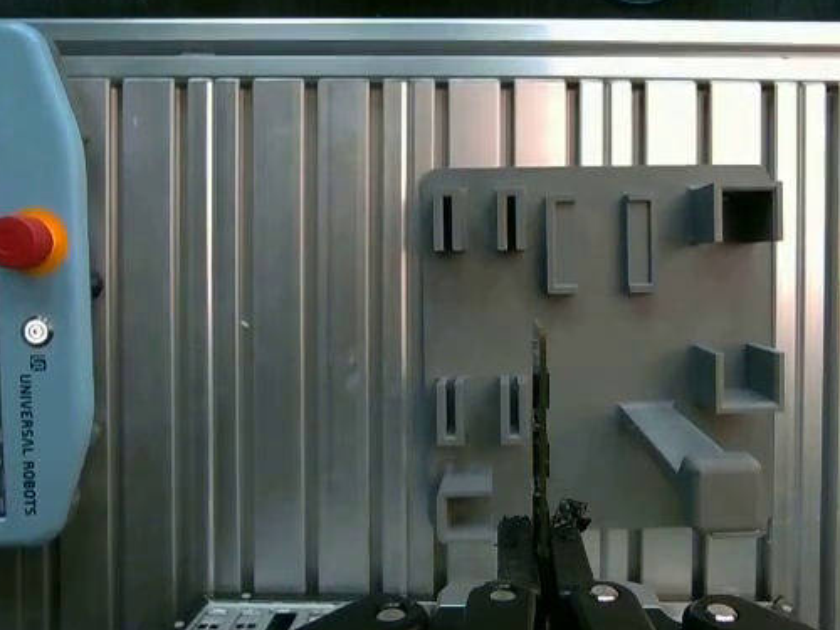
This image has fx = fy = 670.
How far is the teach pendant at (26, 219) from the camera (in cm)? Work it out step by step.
True span ≈ 28.7 cm
Edge pixels: (26, 27), (26, 545)
Span in the image = 545 − 27 = 518 px
Depth = focal length × true span ÷ span in the image = 670 × 28.7 ÷ 518 = 37.1 cm
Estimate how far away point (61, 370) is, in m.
0.364
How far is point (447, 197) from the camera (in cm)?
38.0
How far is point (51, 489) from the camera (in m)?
0.366
